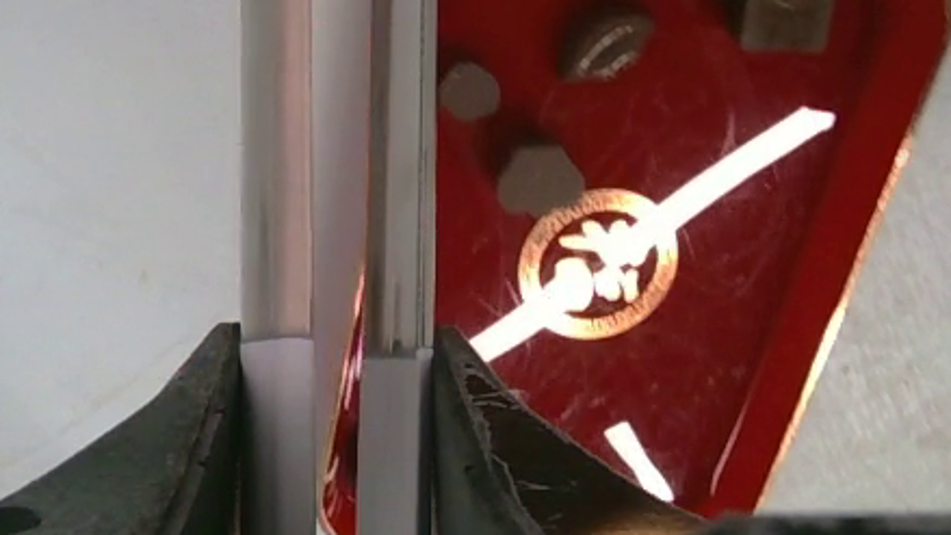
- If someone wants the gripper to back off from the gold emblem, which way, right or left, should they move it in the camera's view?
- left
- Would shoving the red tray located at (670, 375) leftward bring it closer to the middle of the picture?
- yes
